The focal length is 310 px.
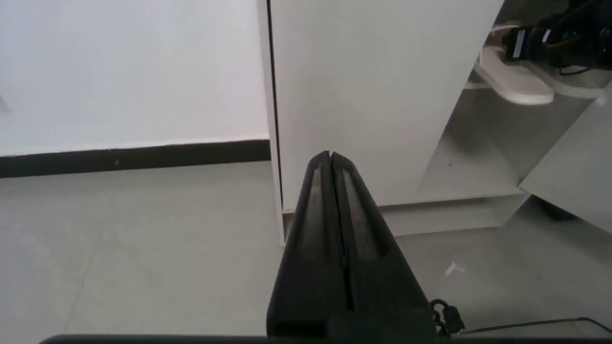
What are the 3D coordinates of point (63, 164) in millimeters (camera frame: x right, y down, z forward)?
(-633, -30, 802)

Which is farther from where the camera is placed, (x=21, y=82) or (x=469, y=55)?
(x=21, y=82)

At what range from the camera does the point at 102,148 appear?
0.79 metres

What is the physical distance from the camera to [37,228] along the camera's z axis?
737 mm

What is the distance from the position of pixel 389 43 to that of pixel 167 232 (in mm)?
639

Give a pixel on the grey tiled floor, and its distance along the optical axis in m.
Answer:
[142,248], 0.713 m

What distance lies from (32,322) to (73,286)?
8.6cm

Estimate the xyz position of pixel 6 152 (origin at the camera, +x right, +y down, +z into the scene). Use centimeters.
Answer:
(-74.8, -6.0, 76.5)

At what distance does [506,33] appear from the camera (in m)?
0.48

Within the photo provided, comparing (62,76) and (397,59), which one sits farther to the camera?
(62,76)

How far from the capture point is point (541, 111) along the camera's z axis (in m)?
0.60

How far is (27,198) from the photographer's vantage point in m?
0.78

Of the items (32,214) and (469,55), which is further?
(32,214)

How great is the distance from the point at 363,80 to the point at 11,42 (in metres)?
0.68

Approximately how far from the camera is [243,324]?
62.1 cm

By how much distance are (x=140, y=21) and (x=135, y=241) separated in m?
0.48

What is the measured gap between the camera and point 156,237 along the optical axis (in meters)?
0.73

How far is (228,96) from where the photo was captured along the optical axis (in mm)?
727
